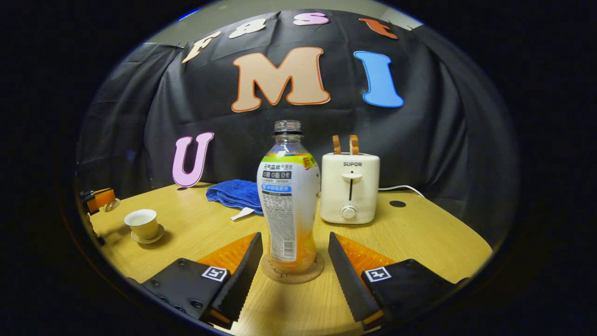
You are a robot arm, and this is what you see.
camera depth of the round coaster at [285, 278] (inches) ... 6
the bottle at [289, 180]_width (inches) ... 2
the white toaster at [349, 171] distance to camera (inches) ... 11
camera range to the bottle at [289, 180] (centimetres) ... 12
